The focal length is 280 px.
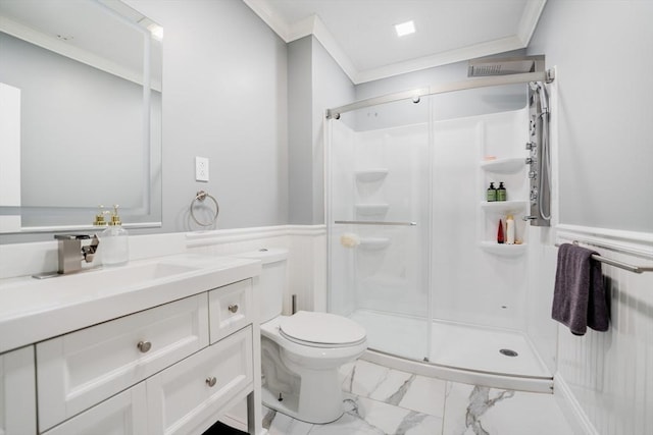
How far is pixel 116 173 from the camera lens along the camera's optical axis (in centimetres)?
113

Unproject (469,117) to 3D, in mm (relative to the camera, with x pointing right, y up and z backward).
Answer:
(1243, 867, -2387)

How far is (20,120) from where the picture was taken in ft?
2.89

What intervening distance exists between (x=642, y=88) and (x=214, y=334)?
1638mm

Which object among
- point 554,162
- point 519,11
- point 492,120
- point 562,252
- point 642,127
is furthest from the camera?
point 492,120

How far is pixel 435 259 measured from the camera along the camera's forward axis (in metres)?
2.51

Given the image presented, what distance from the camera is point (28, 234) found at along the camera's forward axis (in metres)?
0.89

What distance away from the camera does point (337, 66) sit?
246 centimetres

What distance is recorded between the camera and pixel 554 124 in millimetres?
1601

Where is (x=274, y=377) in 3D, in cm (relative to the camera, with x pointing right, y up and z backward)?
(-30, -94, -161)

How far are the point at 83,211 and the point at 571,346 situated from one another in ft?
7.53

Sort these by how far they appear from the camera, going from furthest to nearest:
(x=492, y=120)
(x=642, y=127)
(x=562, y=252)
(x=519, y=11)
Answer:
(x=492, y=120), (x=519, y=11), (x=562, y=252), (x=642, y=127)

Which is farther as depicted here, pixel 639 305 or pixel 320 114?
pixel 320 114

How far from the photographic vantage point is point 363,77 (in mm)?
2859

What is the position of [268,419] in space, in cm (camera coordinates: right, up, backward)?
(-30, -105, -142)

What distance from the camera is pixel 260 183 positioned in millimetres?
1849

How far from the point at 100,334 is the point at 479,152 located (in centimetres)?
266

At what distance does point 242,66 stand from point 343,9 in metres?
0.86

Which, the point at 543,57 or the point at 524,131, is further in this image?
the point at 524,131

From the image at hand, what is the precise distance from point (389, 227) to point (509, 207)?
1068 millimetres

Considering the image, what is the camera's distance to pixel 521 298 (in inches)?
90.7

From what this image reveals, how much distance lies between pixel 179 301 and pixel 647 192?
1493 millimetres

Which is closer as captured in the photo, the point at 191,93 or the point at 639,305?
the point at 639,305
